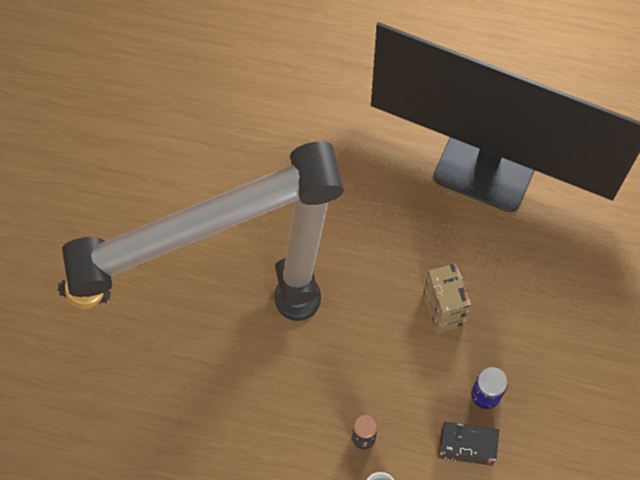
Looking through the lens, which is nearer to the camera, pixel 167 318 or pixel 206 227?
pixel 206 227

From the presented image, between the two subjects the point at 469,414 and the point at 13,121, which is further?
the point at 13,121

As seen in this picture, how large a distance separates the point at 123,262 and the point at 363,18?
1167mm

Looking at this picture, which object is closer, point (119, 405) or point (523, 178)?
point (119, 405)

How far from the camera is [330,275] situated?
9.597ft

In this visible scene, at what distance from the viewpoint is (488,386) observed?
2.697 metres

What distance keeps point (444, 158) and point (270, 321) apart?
58.5cm

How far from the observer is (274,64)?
3126mm

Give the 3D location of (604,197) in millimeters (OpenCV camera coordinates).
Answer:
(659, -98, 2881)

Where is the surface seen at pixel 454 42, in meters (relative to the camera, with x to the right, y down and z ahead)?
(0.340, -0.500, 3.146)

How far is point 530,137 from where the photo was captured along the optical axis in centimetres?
277.3

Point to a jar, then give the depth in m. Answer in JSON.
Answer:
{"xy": [489, 388], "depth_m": 2.695}

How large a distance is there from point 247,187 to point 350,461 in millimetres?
806

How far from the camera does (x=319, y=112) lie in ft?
10.097

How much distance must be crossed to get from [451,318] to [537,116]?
19.19 inches

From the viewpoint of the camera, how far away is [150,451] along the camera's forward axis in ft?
9.116

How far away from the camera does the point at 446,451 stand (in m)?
2.697

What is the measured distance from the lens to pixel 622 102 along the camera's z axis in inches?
121.39
